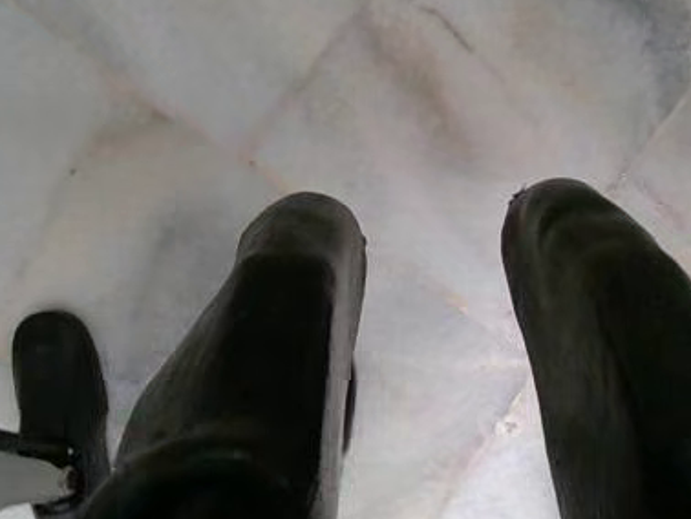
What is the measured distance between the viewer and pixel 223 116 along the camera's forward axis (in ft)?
2.152

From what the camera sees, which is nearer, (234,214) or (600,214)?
(600,214)

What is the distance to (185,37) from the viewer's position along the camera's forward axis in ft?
2.158

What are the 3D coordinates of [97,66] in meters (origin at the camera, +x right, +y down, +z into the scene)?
(-0.209, -0.163, 0.658)

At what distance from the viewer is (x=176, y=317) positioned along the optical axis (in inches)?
25.66

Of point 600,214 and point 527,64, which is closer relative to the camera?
point 600,214

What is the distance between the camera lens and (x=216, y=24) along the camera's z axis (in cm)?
65.8

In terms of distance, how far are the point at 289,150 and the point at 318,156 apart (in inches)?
1.01

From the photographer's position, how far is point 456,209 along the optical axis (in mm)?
654

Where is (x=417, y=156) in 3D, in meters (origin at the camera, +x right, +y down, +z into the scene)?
(0.064, -0.090, 0.655)

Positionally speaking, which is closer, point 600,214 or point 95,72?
point 600,214

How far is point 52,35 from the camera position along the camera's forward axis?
25.94 inches

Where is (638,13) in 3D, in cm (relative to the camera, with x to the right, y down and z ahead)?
(26.5, -22.2, 65.8)

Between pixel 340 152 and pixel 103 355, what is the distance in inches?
10.59

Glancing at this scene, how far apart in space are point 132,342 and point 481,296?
1.001 ft

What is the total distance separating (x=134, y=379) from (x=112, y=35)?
0.294 metres

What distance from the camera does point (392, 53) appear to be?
65.7 cm

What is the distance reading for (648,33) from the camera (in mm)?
657

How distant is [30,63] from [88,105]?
0.194 feet

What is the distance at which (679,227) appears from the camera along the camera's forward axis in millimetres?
655

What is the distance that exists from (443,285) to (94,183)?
312 mm
